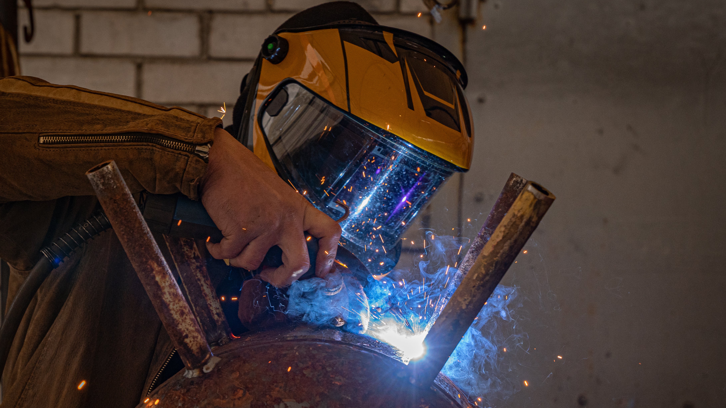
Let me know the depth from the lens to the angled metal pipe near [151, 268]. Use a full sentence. Relative to the camera, the angled metal pipe near [151, 268] sits at a depth of 596 mm.
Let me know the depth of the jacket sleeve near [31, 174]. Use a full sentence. Relative to the camera, the jacket sleeve near [31, 174] sits at a depth of 717 mm.
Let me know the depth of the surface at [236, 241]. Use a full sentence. Relative to the camera, the surface at [236, 241] sits at a depth of 707 mm.
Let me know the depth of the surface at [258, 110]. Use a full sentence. Relative to the camera, the surface at [258, 110] sits at a depth of 1047 mm.
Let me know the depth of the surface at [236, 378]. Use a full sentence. Relative to the camera, the surface at [236, 378] sits at a depth of 626 mm.
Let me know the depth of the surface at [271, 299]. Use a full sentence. Relative to the camera, the surface at [271, 299] sits at a depth of 828 mm.
